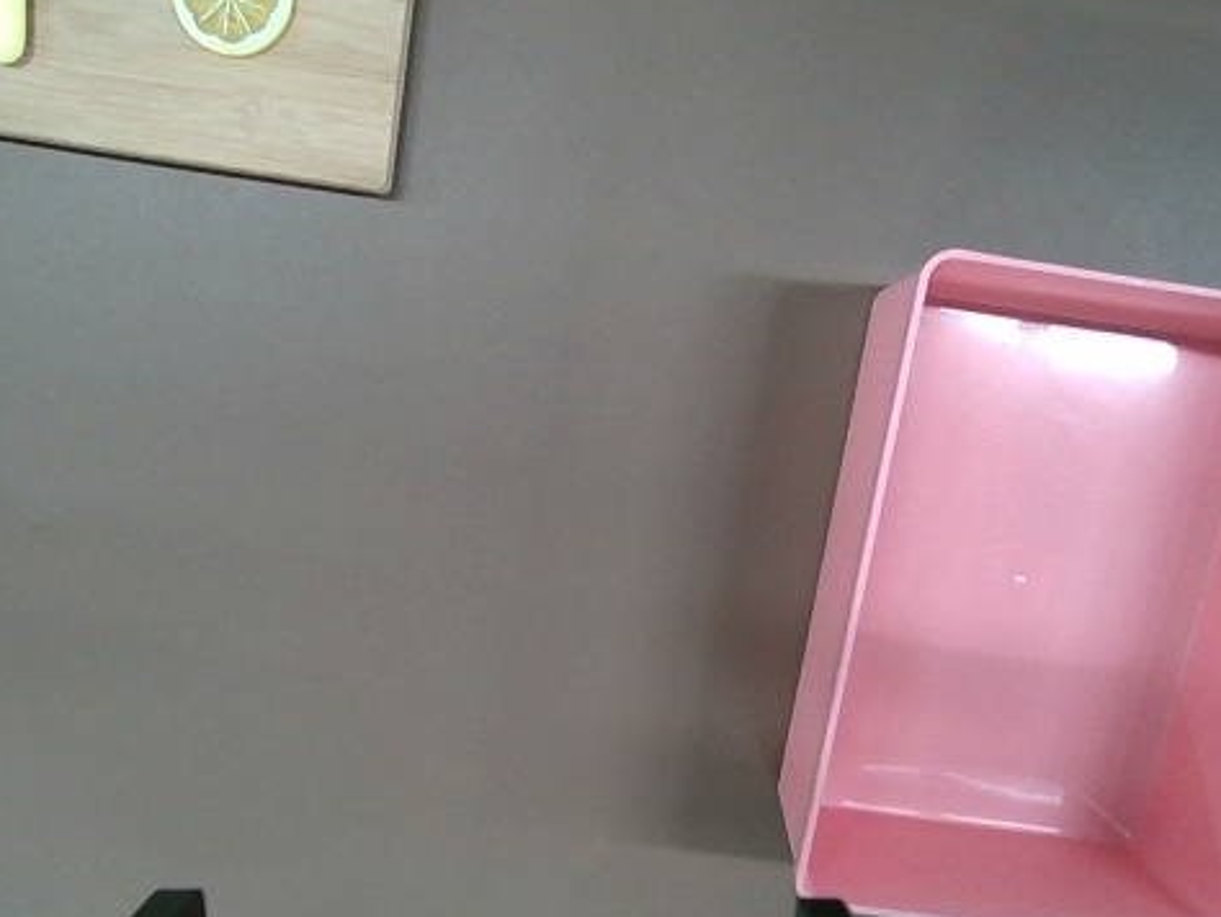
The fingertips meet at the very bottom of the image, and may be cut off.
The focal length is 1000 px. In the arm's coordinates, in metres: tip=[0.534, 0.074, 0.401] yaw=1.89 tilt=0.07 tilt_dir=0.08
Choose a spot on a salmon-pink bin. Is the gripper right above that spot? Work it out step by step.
Salmon-pink bin: pixel (841, 678)
Spot straight below the gripper: (560, 530)
Error right in the picture: about 0.134 m
Error up in the picture: about -0.057 m
Picture right, in the arm's axes = (cos(yaw), sin(yaw)) = (cos(1.89), sin(1.89)) = (-0.314, 0.949)
Picture up, in the arm's axes = (-sin(yaw), cos(yaw)) = (-0.949, -0.314)
Move = error right * picture right + error up * picture up = 0.134 * (-0.314, 0.949) + (-0.057) * (-0.949, -0.314) = (0.012, 0.145) m
New position = tip + move = (0.534, 0.074) + (0.012, 0.145) = (0.546, 0.219) m
Distance to move = sqrt(0.012^2 + 0.145^2) = 0.145 m
Lined up (within 0.02 m)? 0.145 >= 0.02, so no
